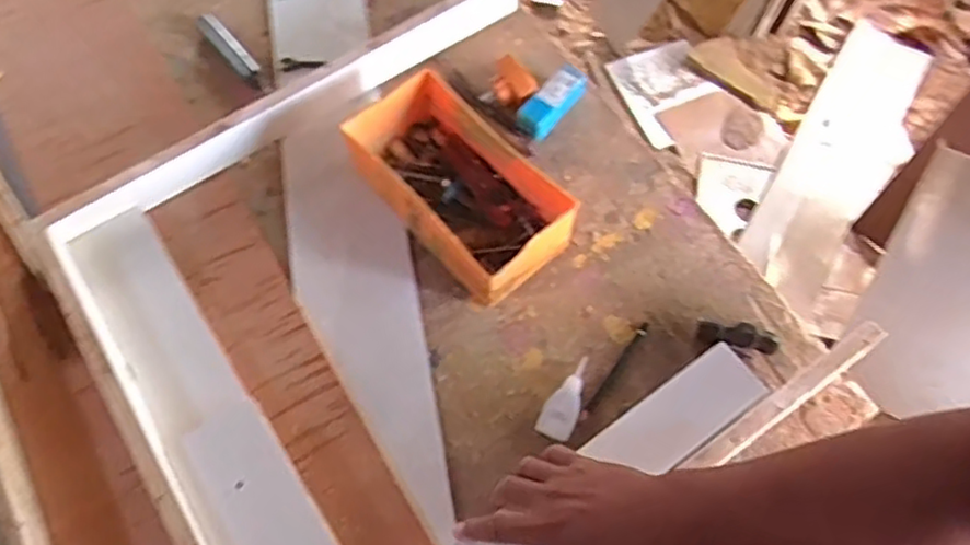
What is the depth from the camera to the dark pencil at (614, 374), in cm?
74.1
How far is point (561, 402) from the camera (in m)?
0.706
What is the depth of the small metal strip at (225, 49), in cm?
92.3
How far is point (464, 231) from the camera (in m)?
0.746
